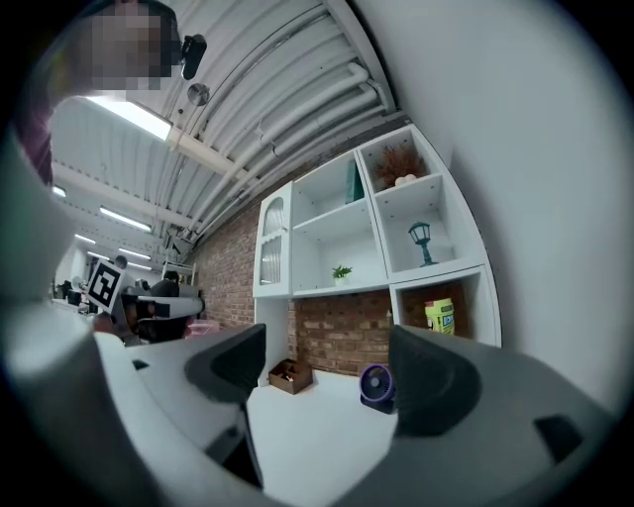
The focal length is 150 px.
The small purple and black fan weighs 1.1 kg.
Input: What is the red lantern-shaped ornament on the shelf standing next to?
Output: The lantern-shaped ornament is teal rather than red, and it stands alone in its shelf compartment.
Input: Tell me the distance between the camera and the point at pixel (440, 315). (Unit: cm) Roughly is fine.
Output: 33
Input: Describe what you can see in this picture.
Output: A wide fisheye view of an indoor workspace shows dark gripper fingers in front of a white desk and shelving unit, with a small fan, a brown box and a few decorations, against a brick wall under a ceiling with exposed pipes.
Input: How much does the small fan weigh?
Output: 1.1 kg
